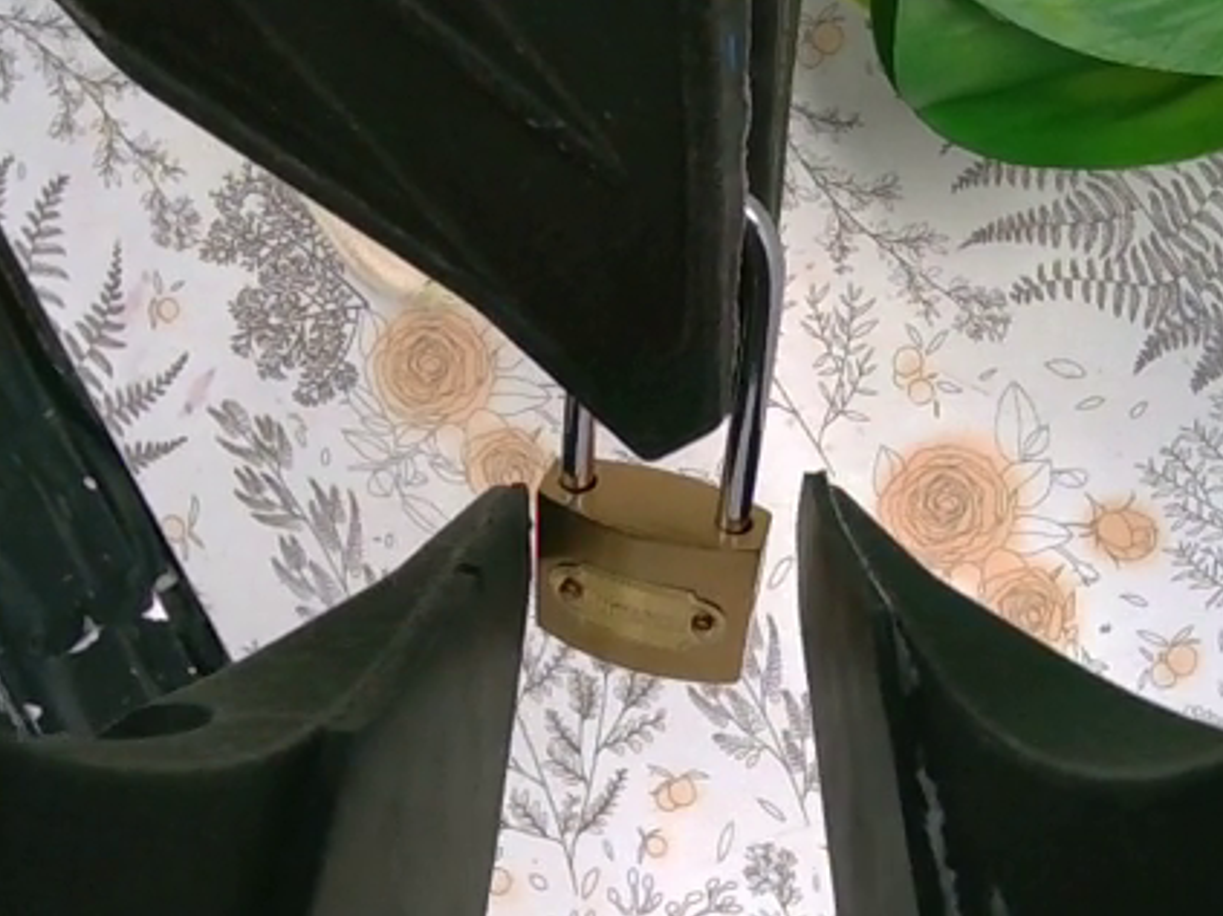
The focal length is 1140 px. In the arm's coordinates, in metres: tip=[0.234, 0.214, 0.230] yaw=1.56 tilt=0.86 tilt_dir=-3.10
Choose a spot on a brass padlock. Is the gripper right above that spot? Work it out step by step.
Brass padlock: at (651, 553)
Spot straight below the gripper: (664, 508)
Error right in the picture ≈ -0.001 m
Error up in the picture ≈ -0.005 m
Picture right, in the arm's axes = (cos(yaw), sin(yaw)) = (cos(1.56), sin(1.56)) = (0.011, 1.000)
Picture up, in the arm's axes = (-sin(yaw), cos(yaw)) = (-1.000, 0.011)
Move = error right × picture right + error up × picture up = -0.001 × (0.011, 1.000) + (-0.005) × (-1.000, 0.011) = (0.005, -0.001) m
New position = tip + move = (0.234, 0.214) + (0.005, -0.001) = (0.239, 0.213) m
Length of the move = √(0.005² + (-0.001)²) = 0.005 m
Lined up (within 0.02 m)? 0.005 < 0.02, so yes
